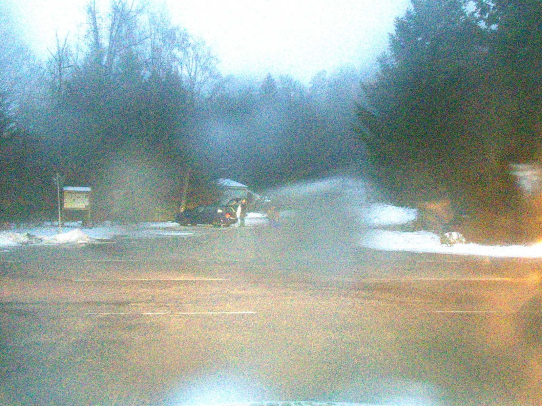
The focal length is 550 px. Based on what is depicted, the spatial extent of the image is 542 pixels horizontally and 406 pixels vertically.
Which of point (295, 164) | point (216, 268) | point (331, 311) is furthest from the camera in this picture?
point (295, 164)

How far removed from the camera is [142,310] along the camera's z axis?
775cm

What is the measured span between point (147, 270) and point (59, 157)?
76.2 ft

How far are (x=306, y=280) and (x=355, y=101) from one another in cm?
3098

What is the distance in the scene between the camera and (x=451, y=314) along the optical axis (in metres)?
7.77

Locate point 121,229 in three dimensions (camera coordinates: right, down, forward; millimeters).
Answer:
(-8693, 1491, 31645)

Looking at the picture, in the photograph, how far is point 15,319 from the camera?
716 cm

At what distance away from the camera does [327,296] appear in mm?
9149

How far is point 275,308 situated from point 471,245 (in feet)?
52.9

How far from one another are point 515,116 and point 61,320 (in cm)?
3139

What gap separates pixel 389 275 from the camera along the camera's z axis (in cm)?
1155

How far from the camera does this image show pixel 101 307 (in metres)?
8.09

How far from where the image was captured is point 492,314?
7710mm

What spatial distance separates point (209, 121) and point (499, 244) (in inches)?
940

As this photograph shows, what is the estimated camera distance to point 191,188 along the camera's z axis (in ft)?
136

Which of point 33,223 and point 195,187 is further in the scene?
point 195,187

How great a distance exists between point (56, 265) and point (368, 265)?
7603 mm

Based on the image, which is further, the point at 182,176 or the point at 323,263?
the point at 182,176

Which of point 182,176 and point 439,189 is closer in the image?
point 439,189

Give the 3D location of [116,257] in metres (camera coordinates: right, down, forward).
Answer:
(-4.28, 1.45, 15.06)

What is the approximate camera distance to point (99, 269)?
40.7 ft

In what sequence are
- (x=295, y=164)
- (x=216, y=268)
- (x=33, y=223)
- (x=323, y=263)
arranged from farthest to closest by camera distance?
(x=295, y=164), (x=33, y=223), (x=323, y=263), (x=216, y=268)

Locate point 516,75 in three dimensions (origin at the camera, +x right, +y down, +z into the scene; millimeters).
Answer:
(14002, -6939, 31349)
